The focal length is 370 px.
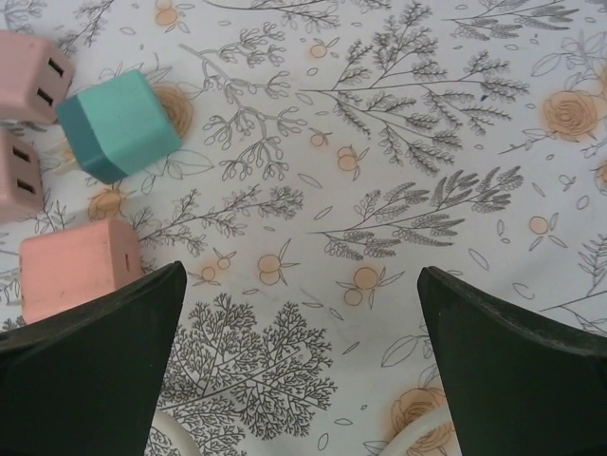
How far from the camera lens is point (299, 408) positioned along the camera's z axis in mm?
169

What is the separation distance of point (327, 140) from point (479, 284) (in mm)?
105

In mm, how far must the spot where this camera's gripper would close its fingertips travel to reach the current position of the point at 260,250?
43

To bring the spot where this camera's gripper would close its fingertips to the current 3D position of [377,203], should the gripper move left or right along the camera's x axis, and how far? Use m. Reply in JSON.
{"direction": "right", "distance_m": 0.039}

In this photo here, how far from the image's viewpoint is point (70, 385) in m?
0.08

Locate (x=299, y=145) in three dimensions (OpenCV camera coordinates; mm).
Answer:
(-3, -43, 199)

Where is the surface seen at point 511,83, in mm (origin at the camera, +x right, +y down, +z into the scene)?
(113, -78, 202)

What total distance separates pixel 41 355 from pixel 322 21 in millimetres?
214

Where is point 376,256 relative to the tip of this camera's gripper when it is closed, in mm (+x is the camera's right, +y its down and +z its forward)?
(36, -5, 34)

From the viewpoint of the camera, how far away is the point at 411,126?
198mm

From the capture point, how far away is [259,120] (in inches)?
7.99

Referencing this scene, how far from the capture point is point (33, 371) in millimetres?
68

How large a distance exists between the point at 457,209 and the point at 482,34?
10.5 centimetres

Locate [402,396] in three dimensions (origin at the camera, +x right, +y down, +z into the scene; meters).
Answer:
(0.044, 0.077, 0.168)

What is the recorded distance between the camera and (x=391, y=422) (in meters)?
0.17

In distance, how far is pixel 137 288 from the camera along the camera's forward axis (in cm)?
11.4

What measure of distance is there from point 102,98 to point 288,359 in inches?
6.05

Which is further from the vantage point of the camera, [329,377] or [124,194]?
[124,194]

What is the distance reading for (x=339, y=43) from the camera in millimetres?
212

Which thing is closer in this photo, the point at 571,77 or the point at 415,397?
the point at 415,397

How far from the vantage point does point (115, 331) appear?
9.6cm

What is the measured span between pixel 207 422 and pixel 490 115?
0.686ft

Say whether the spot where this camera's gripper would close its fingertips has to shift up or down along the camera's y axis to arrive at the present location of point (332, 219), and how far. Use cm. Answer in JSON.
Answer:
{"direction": "up", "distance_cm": 2.2}

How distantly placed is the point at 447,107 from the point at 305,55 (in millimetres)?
84
